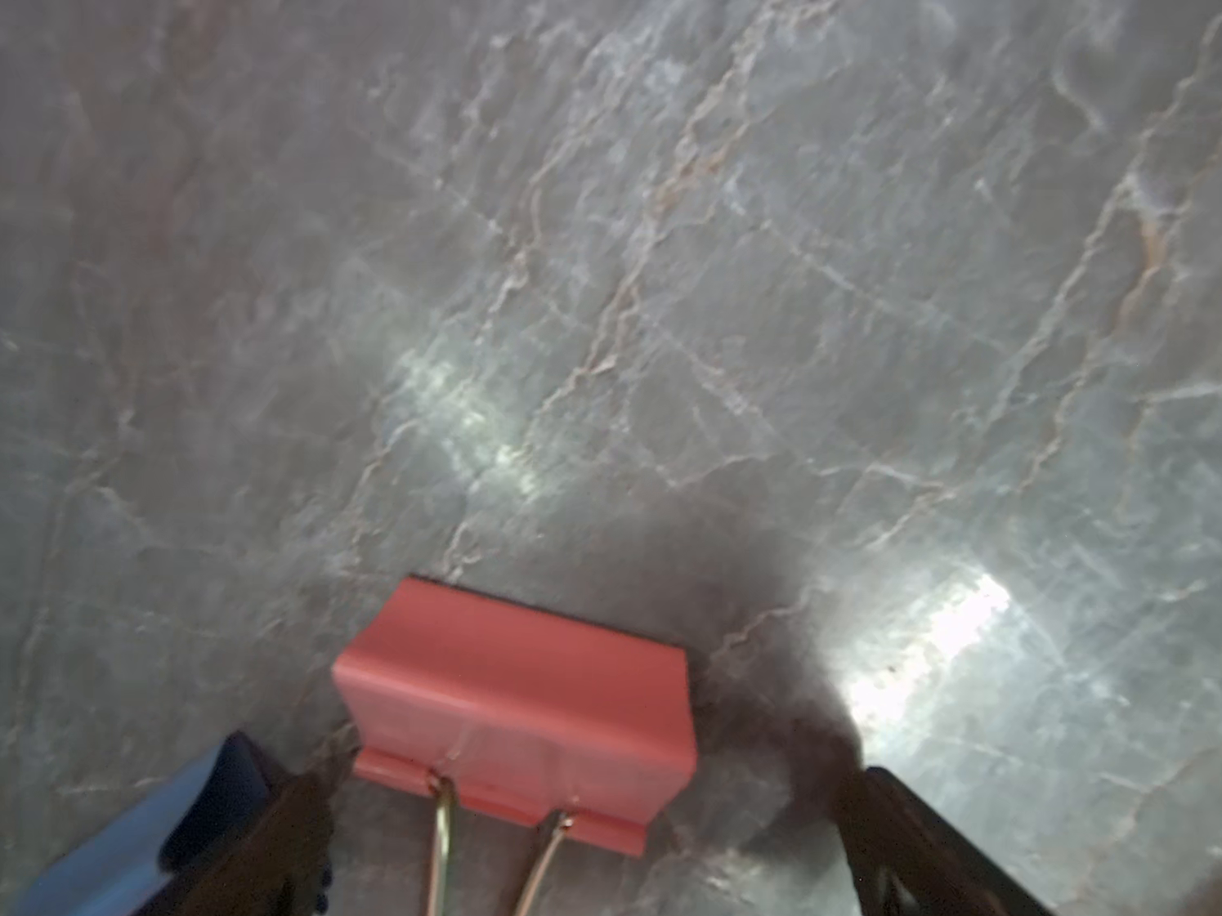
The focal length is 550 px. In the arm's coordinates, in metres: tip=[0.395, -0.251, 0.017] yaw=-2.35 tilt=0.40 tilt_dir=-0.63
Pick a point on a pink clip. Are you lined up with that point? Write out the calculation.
Pink clip: pixel (517, 695)
Going straight down, the gripper lands at: (587, 796)
Error right in the picture ≈ -0.009 m
Error up in the picture ≈ 0.023 m
Picture right, in the arm's axes = (cos(yaw), sin(yaw)) = (cos(-2.35), sin(-2.35)) = (-0.703, -0.711)
Picture up, in the arm's axes = (-sin(yaw), cos(yaw)) = (0.711, -0.703)
Move = error right × picture right + error up × picture up = -0.009 × (-0.703, -0.711) + 0.023 × (0.711, -0.703) = (0.023, -0.010) m
Target = tip + move = (0.395, -0.251) + (0.023, -0.010) = (0.418, -0.261) m
Length of the move = √(0.023² + (-0.010)²) = 0.025 m
Lined up (within 0.02 m)? 0.025 ≥ 0.02, so no
